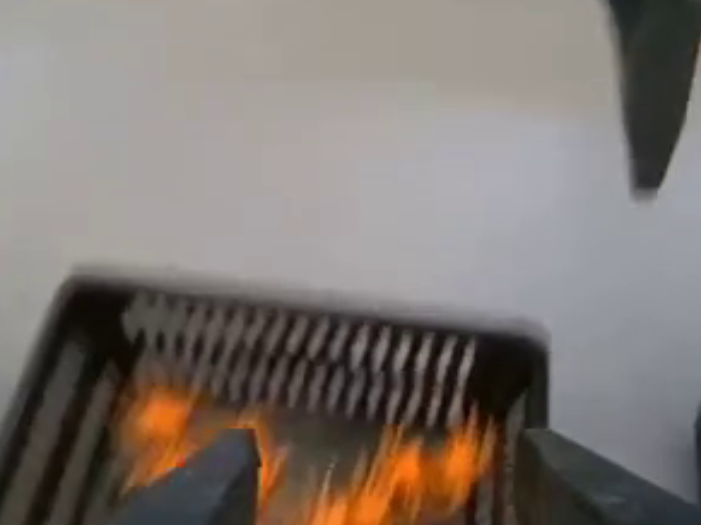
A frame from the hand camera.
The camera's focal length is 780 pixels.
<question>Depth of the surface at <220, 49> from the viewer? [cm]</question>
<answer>40.0</answer>
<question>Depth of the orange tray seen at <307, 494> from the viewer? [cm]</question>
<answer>25.7</answer>
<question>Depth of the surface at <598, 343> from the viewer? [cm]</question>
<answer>30.6</answer>
